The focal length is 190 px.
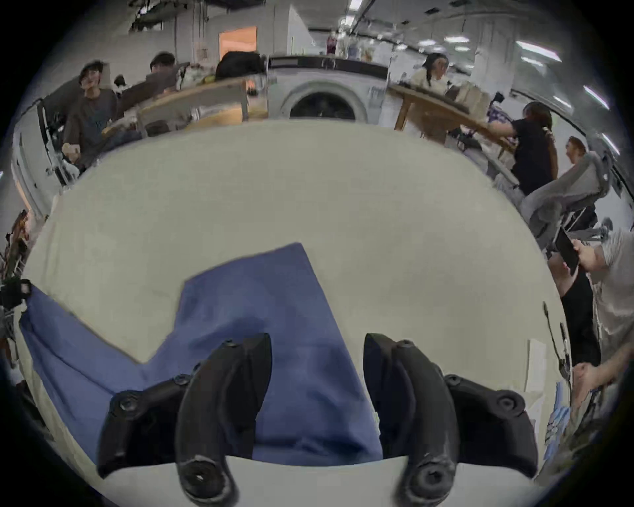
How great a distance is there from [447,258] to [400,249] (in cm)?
7.6

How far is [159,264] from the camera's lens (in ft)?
0.573

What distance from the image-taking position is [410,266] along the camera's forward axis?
7.89 inches

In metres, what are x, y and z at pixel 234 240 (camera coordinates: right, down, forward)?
(-0.095, -0.015, 0.204)

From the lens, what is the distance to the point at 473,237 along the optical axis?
246 mm

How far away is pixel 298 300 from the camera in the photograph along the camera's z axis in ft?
0.522

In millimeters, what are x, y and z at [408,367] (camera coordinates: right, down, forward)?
(38, 47, 62)

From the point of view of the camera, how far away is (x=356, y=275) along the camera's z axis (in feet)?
0.618

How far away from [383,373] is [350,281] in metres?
0.113

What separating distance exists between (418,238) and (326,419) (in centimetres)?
23.0

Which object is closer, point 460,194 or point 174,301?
point 174,301

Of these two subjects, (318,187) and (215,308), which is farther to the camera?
(318,187)

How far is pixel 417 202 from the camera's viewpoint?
11.08 inches

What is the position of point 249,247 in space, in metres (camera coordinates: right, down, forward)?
(-0.074, -0.007, 0.200)

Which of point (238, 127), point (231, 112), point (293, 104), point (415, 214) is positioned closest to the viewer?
point (415, 214)

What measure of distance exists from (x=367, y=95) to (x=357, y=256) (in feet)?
3.046

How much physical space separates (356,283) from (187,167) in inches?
15.96

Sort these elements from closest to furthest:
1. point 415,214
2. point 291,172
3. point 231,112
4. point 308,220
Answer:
point 308,220
point 415,214
point 291,172
point 231,112

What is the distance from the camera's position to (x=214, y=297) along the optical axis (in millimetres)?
152

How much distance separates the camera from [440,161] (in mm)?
443

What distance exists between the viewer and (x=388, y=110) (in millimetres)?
748

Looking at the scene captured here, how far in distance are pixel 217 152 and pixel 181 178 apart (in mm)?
115

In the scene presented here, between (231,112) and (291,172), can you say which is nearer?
(291,172)
